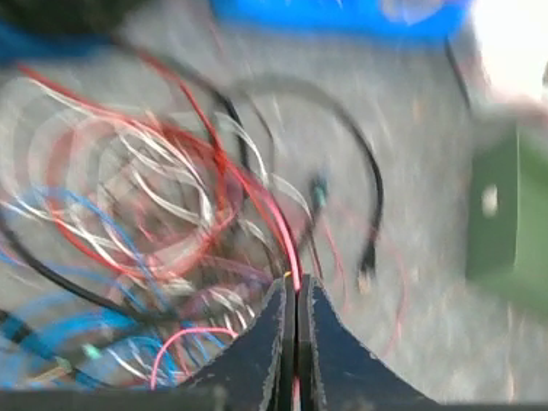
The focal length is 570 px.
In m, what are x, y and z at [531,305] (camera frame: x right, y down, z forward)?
(0.282, 0.110, 0.606)

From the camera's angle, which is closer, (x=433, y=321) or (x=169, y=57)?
(x=169, y=57)

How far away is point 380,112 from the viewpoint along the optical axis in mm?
641

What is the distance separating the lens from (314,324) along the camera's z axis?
0.348 feet

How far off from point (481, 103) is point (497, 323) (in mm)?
275

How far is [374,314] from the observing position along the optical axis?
0.533 metres

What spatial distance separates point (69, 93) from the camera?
18.40 inches

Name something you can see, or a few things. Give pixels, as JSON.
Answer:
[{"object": "red strand", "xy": [292, 260]}]

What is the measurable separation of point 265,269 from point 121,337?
0.444 ft

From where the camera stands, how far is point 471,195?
66.4 centimetres

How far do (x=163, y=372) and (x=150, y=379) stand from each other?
0.034 ft

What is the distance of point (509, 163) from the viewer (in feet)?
2.067

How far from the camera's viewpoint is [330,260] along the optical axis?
532 millimetres

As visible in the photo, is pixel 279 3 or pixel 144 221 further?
pixel 279 3

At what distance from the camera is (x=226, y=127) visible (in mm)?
529

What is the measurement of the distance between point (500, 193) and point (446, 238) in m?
0.079

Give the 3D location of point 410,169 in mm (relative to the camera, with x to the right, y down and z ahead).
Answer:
(153, -40, 630)
